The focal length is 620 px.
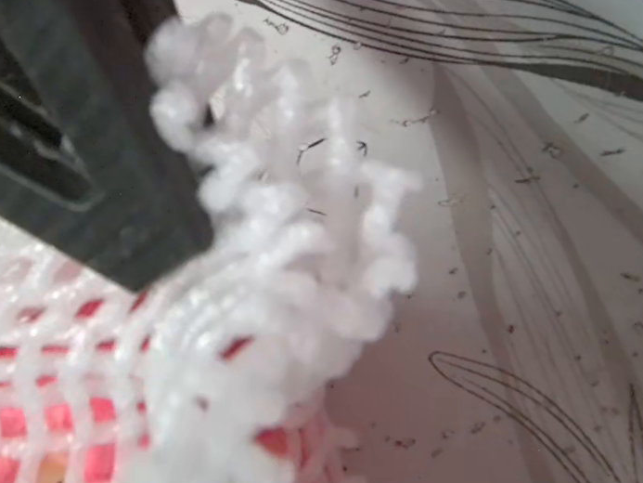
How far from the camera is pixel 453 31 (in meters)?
0.193

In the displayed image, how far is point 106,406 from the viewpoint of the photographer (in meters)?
0.096

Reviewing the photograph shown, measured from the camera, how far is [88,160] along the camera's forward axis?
0.227ft

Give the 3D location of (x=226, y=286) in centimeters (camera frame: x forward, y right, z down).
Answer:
(7.9, -1.2, 0.5)

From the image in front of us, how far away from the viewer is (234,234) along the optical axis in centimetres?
7.9

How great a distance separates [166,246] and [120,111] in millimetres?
19

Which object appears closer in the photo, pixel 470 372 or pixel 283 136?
pixel 283 136

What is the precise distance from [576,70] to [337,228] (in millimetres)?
129

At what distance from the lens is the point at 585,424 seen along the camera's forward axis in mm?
164

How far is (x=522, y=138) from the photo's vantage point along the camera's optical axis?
18.2 cm

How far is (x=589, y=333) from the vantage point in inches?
6.61

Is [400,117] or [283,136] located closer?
[283,136]

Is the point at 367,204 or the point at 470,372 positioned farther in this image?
the point at 470,372

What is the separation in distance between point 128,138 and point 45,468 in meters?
0.060

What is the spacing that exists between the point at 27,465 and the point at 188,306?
4.5 cm

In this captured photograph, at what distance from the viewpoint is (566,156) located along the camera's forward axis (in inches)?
7.03

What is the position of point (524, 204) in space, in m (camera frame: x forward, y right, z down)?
(0.177, 0.050, -0.010)

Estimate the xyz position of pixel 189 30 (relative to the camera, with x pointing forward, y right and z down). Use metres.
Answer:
(0.070, -0.015, -0.023)

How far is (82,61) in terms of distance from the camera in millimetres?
61

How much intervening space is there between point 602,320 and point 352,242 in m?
0.106

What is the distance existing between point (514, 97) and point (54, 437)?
0.473ft
